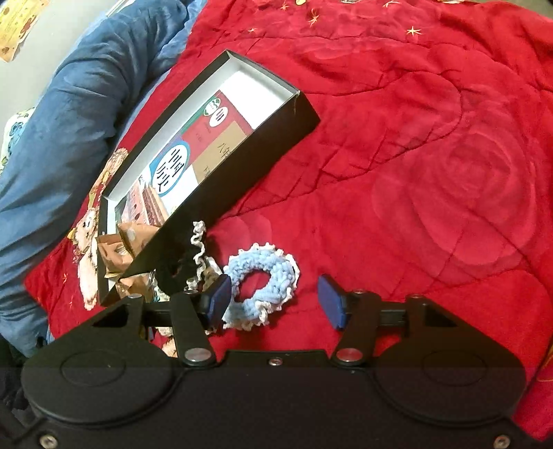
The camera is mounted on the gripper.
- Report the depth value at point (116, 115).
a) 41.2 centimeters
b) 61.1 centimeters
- b
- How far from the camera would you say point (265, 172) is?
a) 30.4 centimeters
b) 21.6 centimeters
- b
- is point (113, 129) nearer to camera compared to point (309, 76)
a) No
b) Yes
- a
